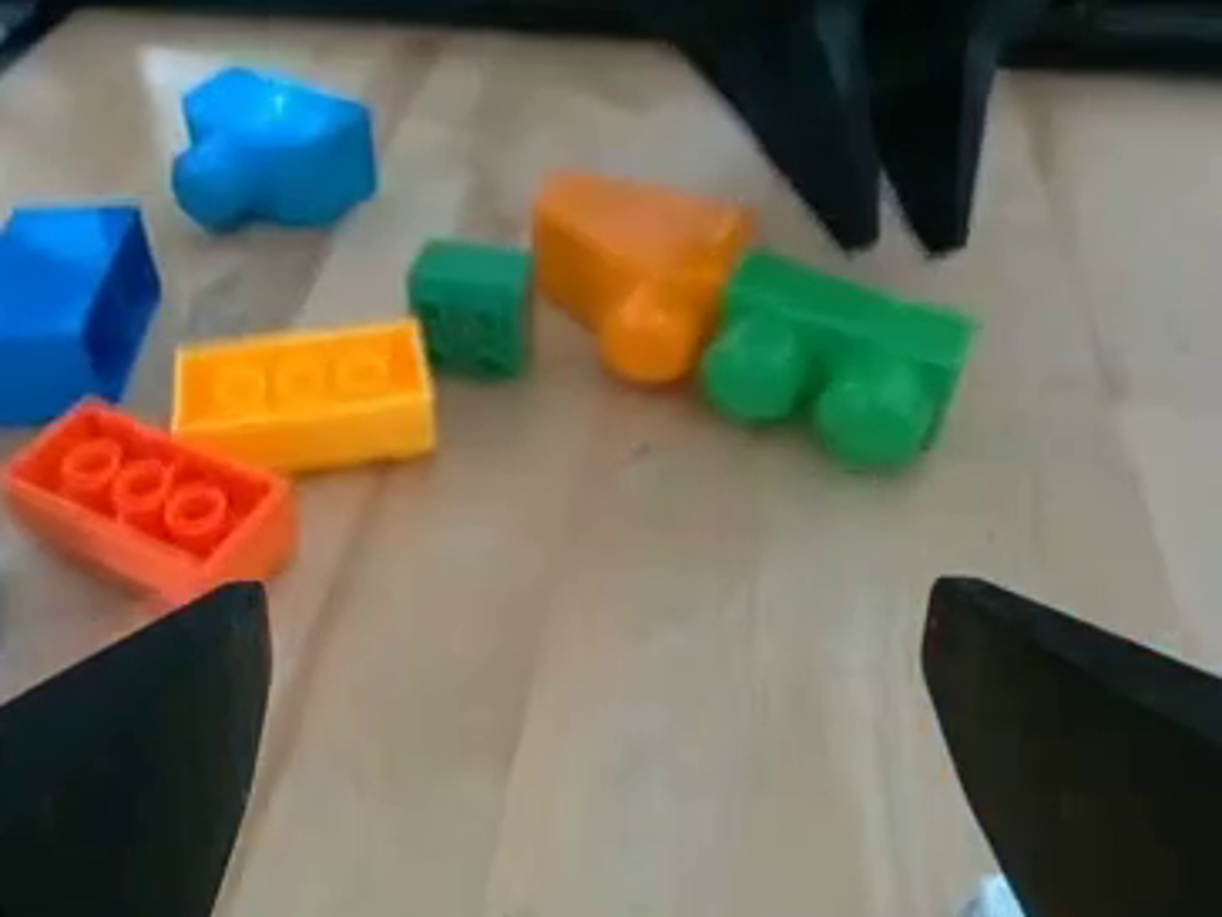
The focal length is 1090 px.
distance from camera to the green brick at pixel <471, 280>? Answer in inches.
approximately 11.5 in
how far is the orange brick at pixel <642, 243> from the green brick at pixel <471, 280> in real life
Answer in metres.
approximately 0.049 m
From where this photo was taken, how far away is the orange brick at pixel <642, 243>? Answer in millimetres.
approximately 300 mm
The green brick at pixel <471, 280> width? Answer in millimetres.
approximately 32 mm
